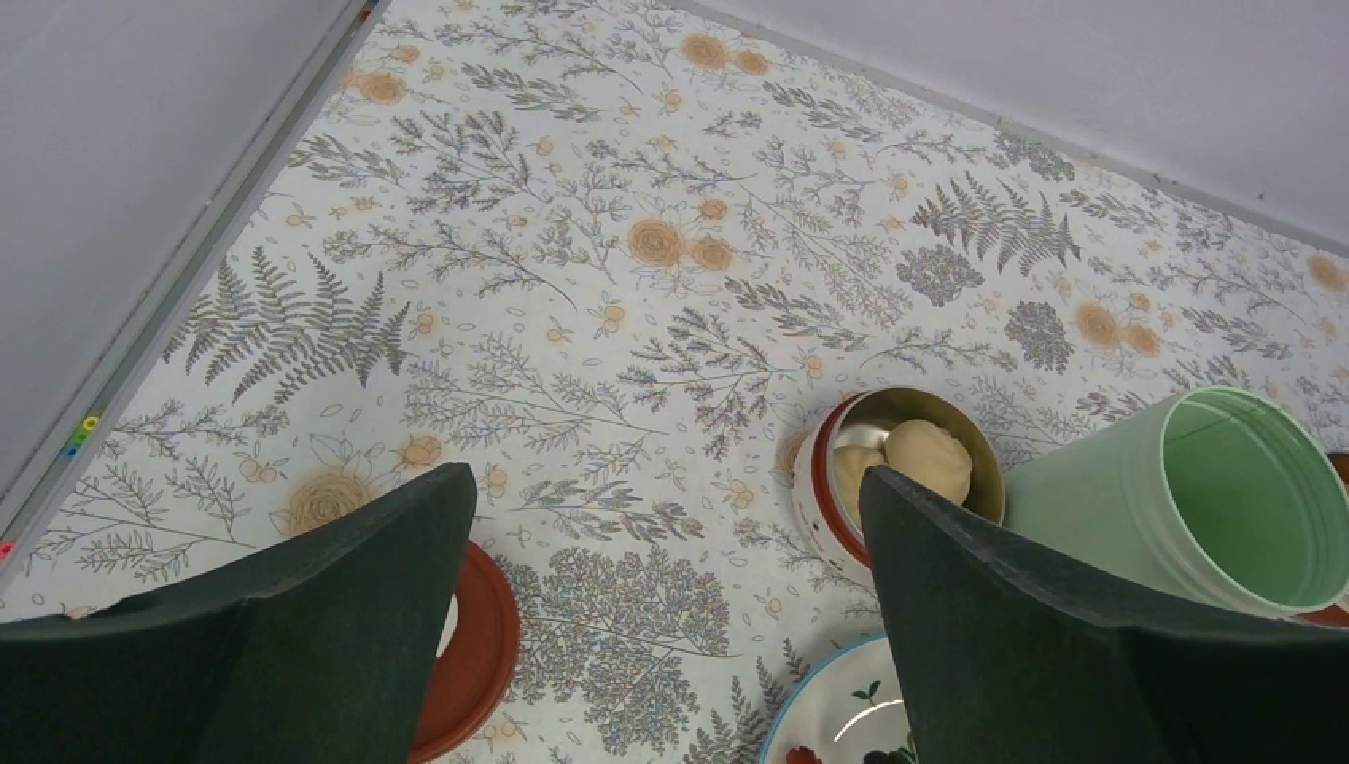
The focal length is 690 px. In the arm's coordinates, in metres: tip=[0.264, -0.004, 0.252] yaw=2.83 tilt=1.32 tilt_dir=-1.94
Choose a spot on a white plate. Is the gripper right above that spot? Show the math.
White plate: pixel (840, 717)
Spot straight below the gripper: (579, 614)
Gap right in the image ≈ 0.143 m
Gap up in the image ≈ -0.050 m
Image right, in the arm's axes = (cos(yaw), sin(yaw)) = (cos(2.83), sin(2.83)) = (-0.952, 0.307)
Image up, in the arm's axes = (-sin(yaw), cos(yaw)) = (-0.307, -0.952)
Move = gap right × image right + gap up × image up = 0.143 × (-0.952, 0.307) + (-0.050) × (-0.307, -0.952) = (-0.121, 0.092) m
Target = tip + move = (0.264, -0.004) + (-0.121, 0.092) = (0.143, 0.088) m
Distance to move = √((-0.121)² + 0.092²) = 0.152 m
Lined up (within 0.02 m)? 0.152 ≥ 0.02, so no
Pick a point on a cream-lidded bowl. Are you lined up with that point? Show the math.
Cream-lidded bowl: pixel (869, 414)
Spot straight below the gripper: (579, 614)
Gap right in the image ≈ 0.164 m
Gap up in the image ≈ 0.115 m
Image right, in the arm's axes = (cos(yaw), sin(yaw)) = (cos(2.83), sin(2.83)) = (-0.952, 0.307)
Image up, in the arm's axes = (-sin(yaw), cos(yaw)) = (-0.307, -0.952)
Move = gap right × image right + gap up × image up = 0.164 × (-0.952, 0.307) + 0.115 × (-0.307, -0.952) = (-0.191, -0.059) m
Target = tip + move = (0.264, -0.004) + (-0.191, -0.059) = (0.073, -0.063) m
Distance to move = √((-0.191)² + (-0.059)²) = 0.200 m
Lined up (within 0.02 m)? 0.200 ≥ 0.02, so no
